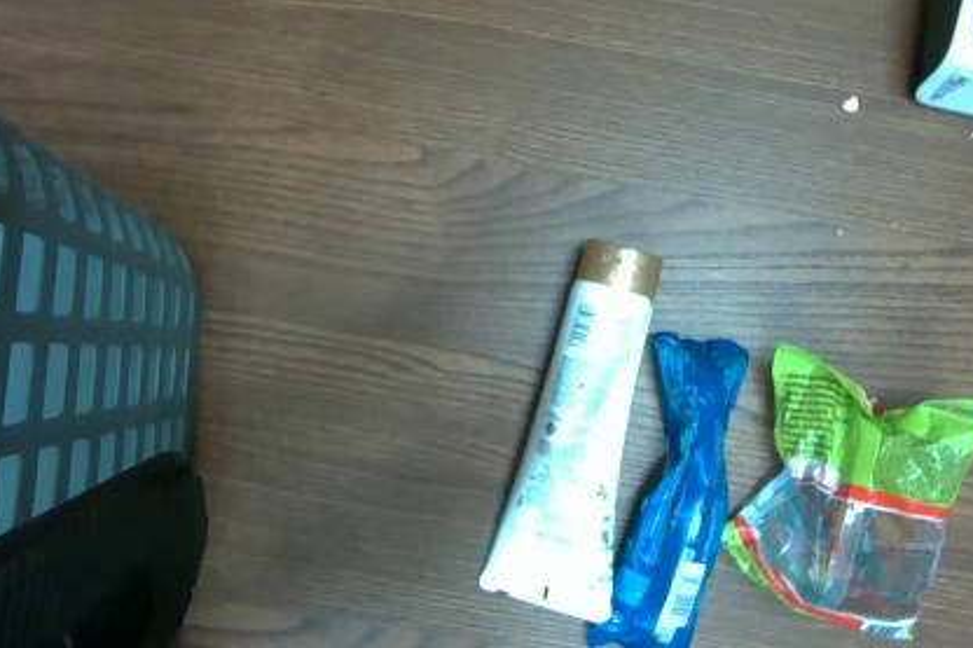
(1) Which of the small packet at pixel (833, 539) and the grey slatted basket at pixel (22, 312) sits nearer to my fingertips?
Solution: The grey slatted basket
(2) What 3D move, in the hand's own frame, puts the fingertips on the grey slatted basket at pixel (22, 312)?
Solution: 18.7 cm left, 6.2 cm down and 14.0 cm forward
